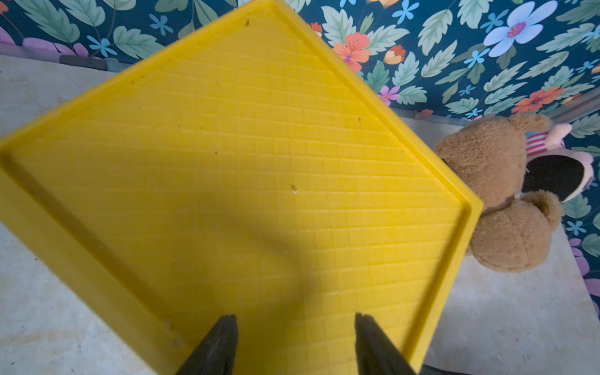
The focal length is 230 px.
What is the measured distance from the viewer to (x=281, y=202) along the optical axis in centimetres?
12.7

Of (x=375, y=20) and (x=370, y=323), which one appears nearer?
(x=370, y=323)

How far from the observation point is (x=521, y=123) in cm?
34.3

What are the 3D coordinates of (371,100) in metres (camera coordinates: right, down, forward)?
(0.050, -0.057, 0.164)

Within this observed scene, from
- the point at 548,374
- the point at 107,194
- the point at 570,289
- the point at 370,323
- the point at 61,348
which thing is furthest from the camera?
the point at 570,289

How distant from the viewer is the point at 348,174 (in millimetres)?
145

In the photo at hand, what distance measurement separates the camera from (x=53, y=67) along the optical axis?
322 millimetres

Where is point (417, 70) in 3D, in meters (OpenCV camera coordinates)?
(0.219, -0.204, 0.442)

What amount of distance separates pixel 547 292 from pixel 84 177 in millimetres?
738

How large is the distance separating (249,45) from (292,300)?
15.1 centimetres

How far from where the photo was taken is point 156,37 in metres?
0.342

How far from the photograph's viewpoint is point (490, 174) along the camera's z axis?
1.159ft

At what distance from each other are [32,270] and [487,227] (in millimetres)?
604

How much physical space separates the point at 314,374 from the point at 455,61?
523 mm

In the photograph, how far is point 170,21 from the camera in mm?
326

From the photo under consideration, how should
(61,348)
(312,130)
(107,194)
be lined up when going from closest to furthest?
1. (107,194)
2. (312,130)
3. (61,348)

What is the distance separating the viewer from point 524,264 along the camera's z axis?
0.358 m

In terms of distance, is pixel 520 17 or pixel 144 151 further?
pixel 520 17

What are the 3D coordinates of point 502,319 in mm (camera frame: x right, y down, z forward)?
(369, 225, 414)

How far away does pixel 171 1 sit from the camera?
30.6cm

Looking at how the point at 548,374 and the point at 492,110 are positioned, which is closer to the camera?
the point at 548,374

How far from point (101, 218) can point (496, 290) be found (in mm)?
588

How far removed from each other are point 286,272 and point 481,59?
1.738ft
